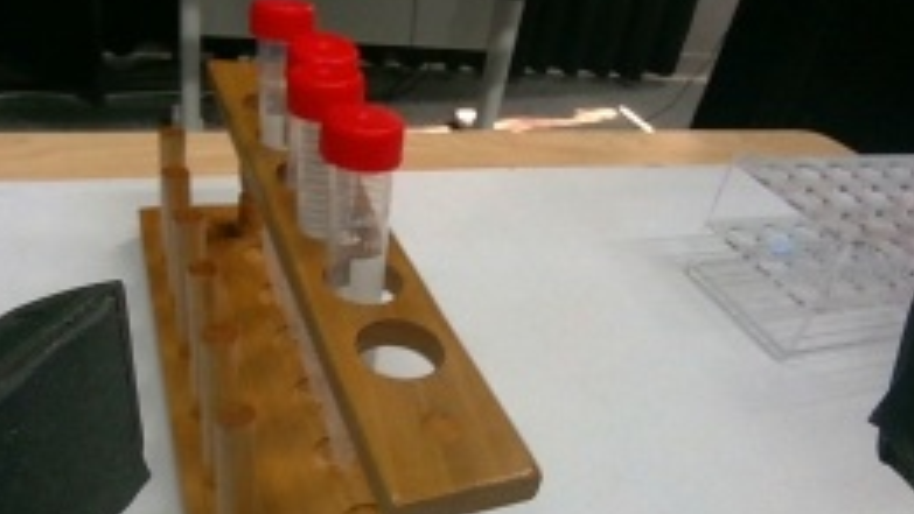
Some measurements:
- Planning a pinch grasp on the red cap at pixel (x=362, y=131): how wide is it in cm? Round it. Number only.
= 2
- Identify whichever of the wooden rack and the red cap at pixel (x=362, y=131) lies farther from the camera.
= wooden rack
